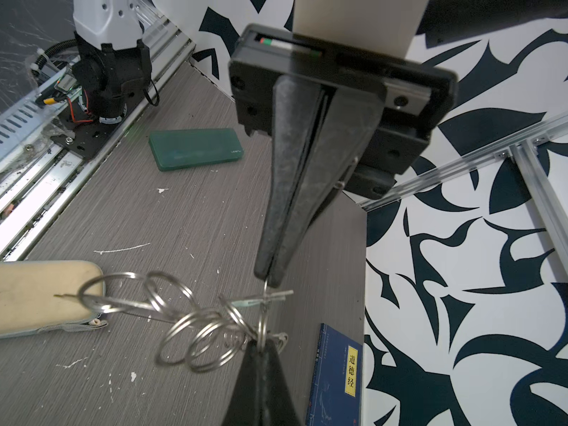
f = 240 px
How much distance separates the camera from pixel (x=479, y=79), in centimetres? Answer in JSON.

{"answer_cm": 56.9}

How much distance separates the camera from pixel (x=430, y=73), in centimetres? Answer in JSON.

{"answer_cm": 11.4}

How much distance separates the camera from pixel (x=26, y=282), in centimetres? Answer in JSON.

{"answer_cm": 24.6}

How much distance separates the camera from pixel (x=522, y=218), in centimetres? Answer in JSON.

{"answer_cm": 57.5}

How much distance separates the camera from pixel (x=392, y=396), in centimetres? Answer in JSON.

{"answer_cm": 57.9}

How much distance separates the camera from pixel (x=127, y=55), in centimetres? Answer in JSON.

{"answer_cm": 30.8}

